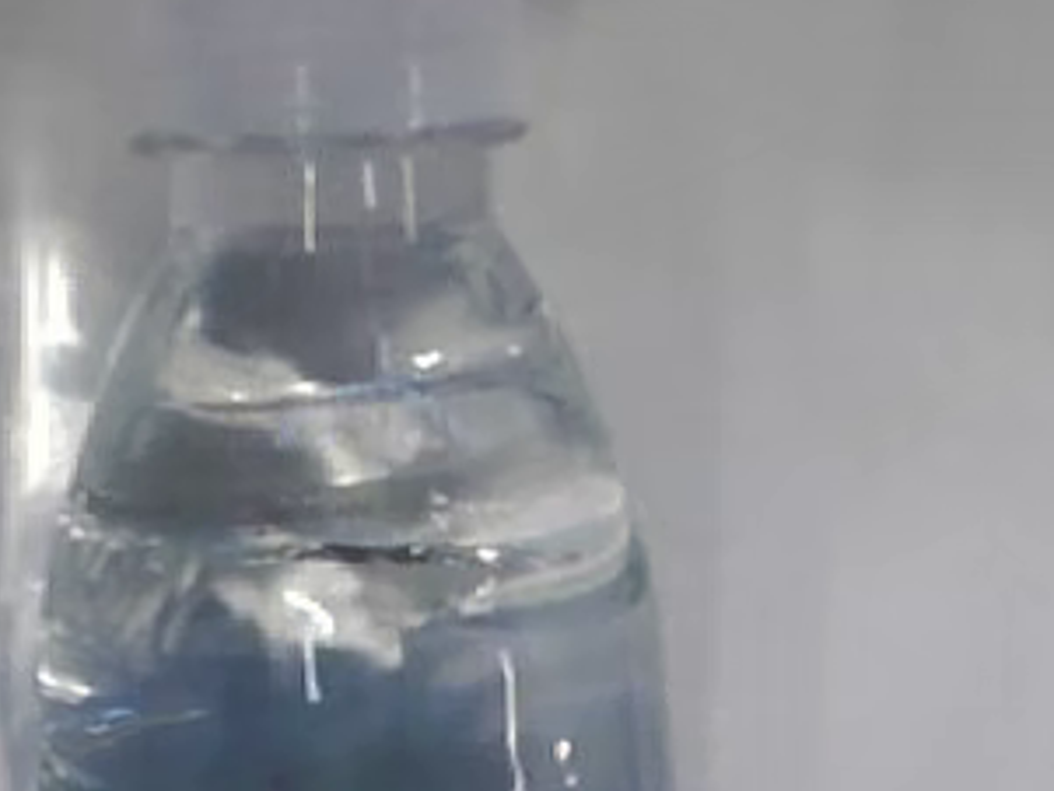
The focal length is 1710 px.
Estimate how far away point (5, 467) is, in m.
0.177
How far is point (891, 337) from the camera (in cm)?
19.6
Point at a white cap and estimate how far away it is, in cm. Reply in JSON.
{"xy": [316, 15], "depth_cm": 13.0}
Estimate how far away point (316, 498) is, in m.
0.139
